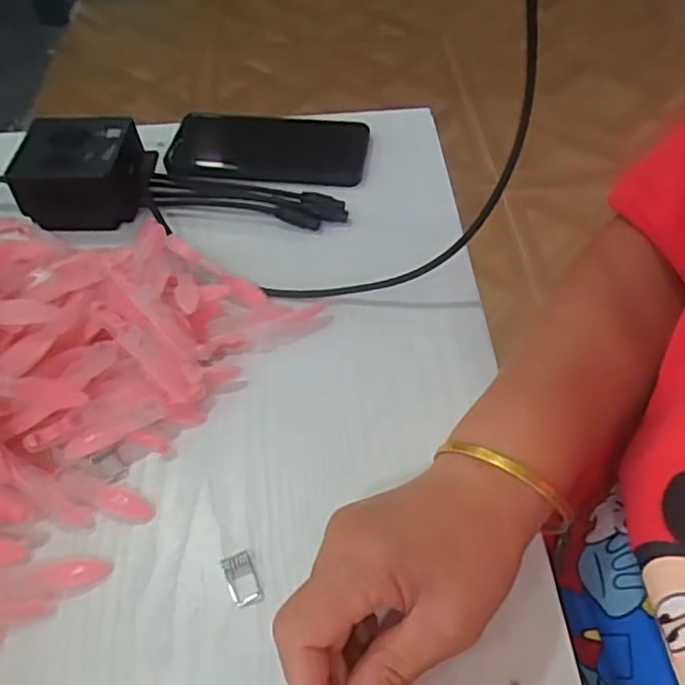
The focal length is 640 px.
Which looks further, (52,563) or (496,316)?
(496,316)

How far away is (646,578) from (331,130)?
1.346 ft

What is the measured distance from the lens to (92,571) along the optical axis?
1.019ft

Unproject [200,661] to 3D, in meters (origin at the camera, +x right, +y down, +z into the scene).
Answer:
(-0.063, 0.142, 0.283)

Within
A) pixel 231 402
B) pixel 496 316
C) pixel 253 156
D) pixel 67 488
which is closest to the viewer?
pixel 67 488

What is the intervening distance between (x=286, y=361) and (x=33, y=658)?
19.7 centimetres

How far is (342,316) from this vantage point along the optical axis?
412mm

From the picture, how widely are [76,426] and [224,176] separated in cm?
24.0

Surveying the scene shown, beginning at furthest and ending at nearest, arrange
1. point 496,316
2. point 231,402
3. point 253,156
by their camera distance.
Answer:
1. point 496,316
2. point 253,156
3. point 231,402

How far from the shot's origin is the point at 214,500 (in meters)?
0.330

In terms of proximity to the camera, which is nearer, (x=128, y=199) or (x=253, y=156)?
(x=128, y=199)

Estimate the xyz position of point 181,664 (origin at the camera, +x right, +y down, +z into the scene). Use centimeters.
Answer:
(-7.1, 14.3, 28.2)

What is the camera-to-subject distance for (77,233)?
1.518 ft

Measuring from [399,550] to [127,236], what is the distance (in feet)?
1.090

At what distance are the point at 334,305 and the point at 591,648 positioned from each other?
243 millimetres

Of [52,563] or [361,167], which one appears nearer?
[52,563]

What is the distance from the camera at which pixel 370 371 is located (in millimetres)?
390

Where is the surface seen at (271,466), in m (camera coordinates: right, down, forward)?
(-0.038, 0.067, 0.344)

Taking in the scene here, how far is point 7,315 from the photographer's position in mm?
334

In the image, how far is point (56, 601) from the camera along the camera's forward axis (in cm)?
30.1

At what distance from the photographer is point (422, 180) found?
520 mm

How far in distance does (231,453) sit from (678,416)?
0.220 metres

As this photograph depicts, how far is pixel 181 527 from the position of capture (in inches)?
12.68
